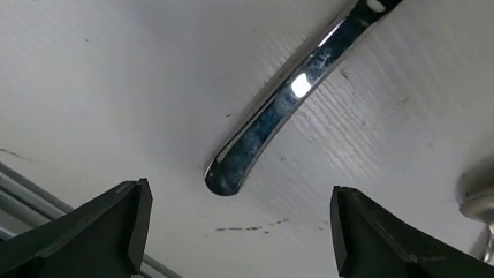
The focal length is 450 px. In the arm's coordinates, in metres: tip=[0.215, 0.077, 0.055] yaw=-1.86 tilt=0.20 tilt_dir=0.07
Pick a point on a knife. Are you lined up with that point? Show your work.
Knife: at (302, 83)
Where the gripper would land: (249, 114)
Error right in the picture ≈ 0.020 m
Error up in the picture ≈ 0.017 m
Picture right, in the arm's axes = (cos(yaw), sin(yaw)) = (cos(-1.86), sin(-1.86)) = (-0.285, -0.958)
Picture up, in the arm's axes = (-sin(yaw), cos(yaw)) = (0.958, -0.285)
Move = error right × picture right + error up × picture up = 0.020 × (-0.285, -0.958) + 0.017 × (0.958, -0.285) = (0.011, -0.024) m
New position = tip + move = (0.215, 0.077) + (0.011, -0.024) = (0.226, 0.053) m
Length of the move = √(0.011² + (-0.024)²) = 0.026 m
Lined up (within 0.02 m)? 0.026 ≥ 0.02, so no
